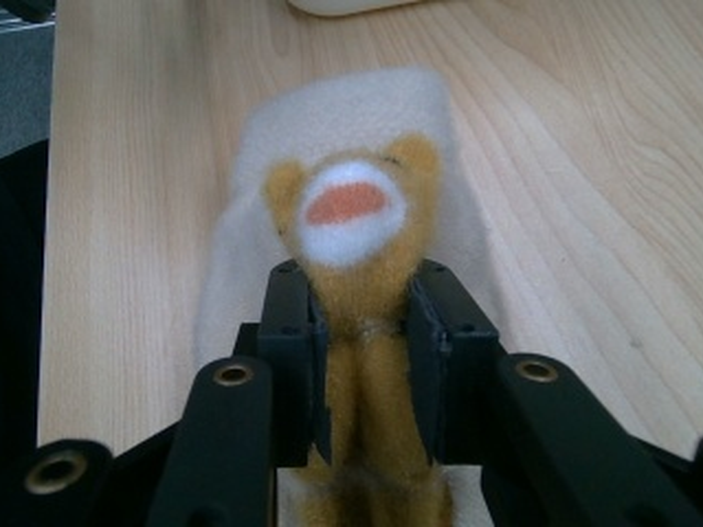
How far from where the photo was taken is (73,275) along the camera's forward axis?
0.20m

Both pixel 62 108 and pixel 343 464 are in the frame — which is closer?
pixel 343 464

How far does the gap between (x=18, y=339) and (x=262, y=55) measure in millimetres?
197

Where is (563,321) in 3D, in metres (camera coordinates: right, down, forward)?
(0.083, 0.023, 0.194)

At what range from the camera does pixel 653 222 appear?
0.691ft

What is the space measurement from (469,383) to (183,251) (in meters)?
0.16

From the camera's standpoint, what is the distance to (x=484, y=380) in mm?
74

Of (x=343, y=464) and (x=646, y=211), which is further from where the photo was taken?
(x=646, y=211)

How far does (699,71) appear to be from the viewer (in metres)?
0.24

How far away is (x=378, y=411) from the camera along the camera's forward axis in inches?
3.48

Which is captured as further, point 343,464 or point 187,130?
point 187,130

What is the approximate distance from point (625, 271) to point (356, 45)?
0.553ft

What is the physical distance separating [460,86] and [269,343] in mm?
207

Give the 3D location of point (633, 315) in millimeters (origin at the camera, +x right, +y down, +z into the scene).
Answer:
(110, 20, 195)

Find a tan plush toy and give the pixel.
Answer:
(352, 220)

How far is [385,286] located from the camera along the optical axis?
8.8cm

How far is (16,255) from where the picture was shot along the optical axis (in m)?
0.26

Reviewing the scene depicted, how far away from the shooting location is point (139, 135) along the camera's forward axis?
233mm
